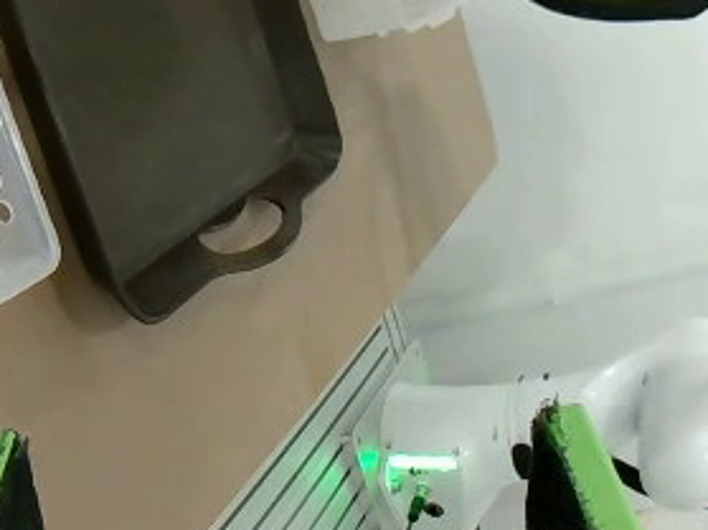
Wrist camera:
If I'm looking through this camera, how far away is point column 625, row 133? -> 162.8 cm or so.
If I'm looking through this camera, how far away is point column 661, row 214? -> 166.4 cm or so.
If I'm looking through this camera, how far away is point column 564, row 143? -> 167.0 cm or so.
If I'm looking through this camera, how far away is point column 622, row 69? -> 158.6 cm or so.
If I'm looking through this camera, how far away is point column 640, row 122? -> 161.3 cm or so.
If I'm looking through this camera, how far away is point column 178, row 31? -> 52.8 cm or so.
